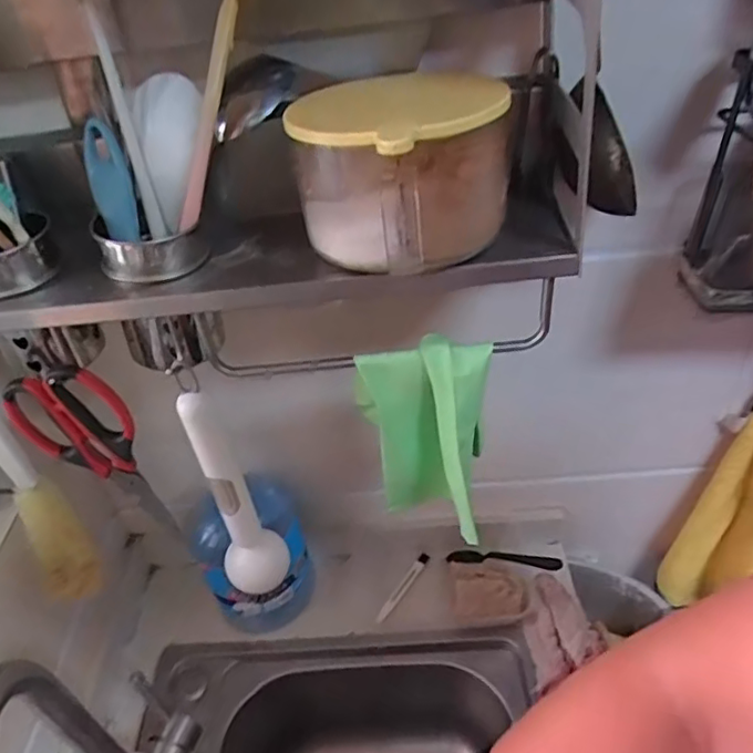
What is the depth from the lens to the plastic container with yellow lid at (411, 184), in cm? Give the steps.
Edge pixels: (282, 125), (512, 125)
True size parallel to the image plane: about 14.5 cm
Size in the image = 512 - 282 = 230 px
Focal length: about 640 px
Distance = focal length * true size / size in the image = 640 * 14.5 / 230 = 40.3 cm
